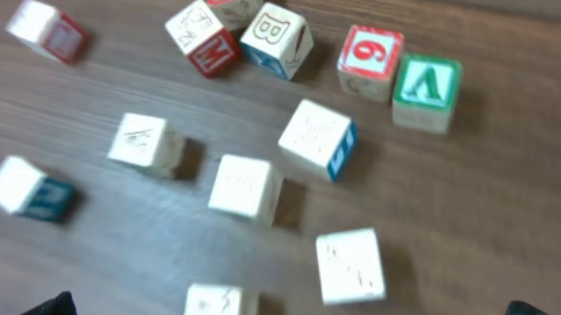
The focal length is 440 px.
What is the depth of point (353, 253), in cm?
21.4
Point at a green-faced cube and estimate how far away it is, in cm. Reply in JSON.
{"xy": [429, 75], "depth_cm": 23.3}
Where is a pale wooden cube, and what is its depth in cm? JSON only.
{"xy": [279, 37], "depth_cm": 26.4}
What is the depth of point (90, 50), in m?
0.33
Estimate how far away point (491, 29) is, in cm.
26.7
